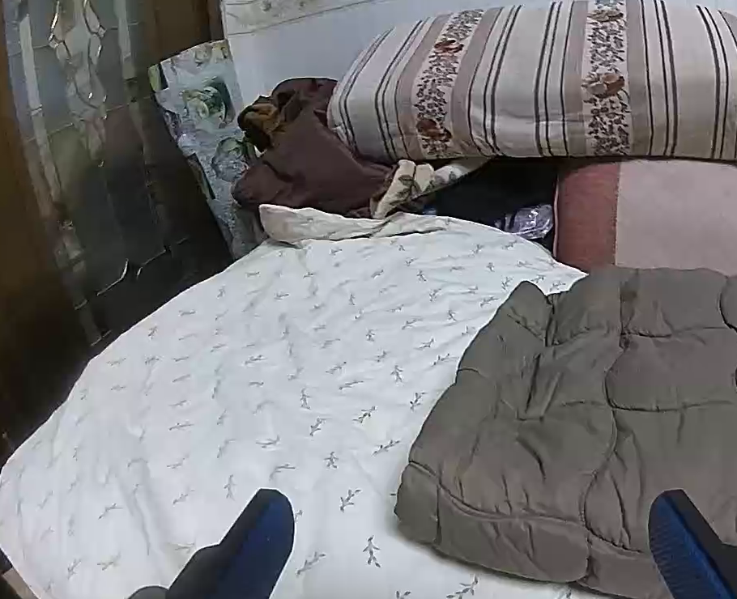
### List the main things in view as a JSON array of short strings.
["bed covering", "folded quilted item", "long cushion or bedding roll", "pink block-like cushion", "dark brown cloth", "floral panel", "decorative glass-like panel", "two gripper fingers"]

### What's the as-the-crow-flies distance from the striped pillow at [558, 81] to the grey-brown quilted garment at [720, 441]? Report lengths in inches.
24.0

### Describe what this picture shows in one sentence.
A gripper with two blue-and-black fingers is held over a bed, where a folded grey-brown quilted item lies on a white cover with cushions and bundled cloth behind it.

### Tell me if the striped pillow at [558, 81] is nearer to the camera than 11 inches.
Nope

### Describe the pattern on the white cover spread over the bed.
It has small grey leafy sprigs scattered across it.

